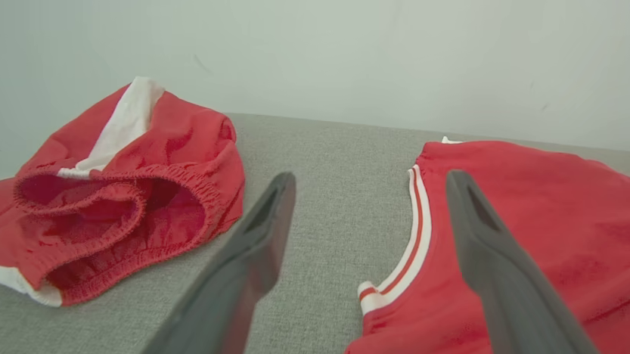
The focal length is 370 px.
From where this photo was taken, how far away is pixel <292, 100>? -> approx. 65.0 cm
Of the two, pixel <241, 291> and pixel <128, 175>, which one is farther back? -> pixel <128, 175>
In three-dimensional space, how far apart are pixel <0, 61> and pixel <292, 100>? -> approx. 53.1 cm
